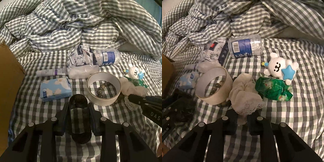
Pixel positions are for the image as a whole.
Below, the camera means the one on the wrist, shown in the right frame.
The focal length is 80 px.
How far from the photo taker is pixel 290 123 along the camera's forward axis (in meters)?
0.10

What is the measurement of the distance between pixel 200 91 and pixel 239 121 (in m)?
0.12

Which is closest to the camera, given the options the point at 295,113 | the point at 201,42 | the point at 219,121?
the point at 219,121

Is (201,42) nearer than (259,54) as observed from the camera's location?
No

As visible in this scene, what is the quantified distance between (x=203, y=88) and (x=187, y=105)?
6.4 centimetres

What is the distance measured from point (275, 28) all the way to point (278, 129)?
297mm

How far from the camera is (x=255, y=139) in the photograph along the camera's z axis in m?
0.10

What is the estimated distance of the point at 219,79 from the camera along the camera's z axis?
0.632 ft

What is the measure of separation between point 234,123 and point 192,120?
135 mm

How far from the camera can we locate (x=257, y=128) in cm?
6.5

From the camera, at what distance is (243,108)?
8.8 cm

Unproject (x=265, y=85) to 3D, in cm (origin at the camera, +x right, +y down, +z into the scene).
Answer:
(3.7, 0.7, 12.0)

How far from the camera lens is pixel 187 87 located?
0.600ft

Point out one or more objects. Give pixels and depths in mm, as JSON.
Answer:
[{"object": "white bunny toy", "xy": [278, 70], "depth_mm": 138}, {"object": "crumpled cream cloth", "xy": [244, 92], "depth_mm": 104}, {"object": "green packet", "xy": [273, 89], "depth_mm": 120}, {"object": "tape roll", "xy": [215, 99], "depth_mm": 133}]

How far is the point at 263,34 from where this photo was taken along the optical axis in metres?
0.24

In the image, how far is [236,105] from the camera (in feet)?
0.30

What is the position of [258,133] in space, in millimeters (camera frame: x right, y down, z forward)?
(16, 52, 63)

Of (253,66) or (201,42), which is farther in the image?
(201,42)
